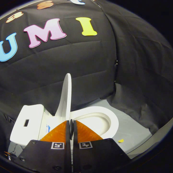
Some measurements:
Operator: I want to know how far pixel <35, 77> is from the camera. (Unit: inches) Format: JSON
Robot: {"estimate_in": 26.2}
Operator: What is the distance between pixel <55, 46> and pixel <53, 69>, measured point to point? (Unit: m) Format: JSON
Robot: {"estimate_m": 0.266}
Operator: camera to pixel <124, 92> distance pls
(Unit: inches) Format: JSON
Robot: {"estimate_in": 41.6}
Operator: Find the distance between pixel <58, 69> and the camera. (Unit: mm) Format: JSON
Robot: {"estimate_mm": 723}
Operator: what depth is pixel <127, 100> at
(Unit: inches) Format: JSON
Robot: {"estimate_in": 41.0}
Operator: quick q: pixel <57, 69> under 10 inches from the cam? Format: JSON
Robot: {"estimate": false}
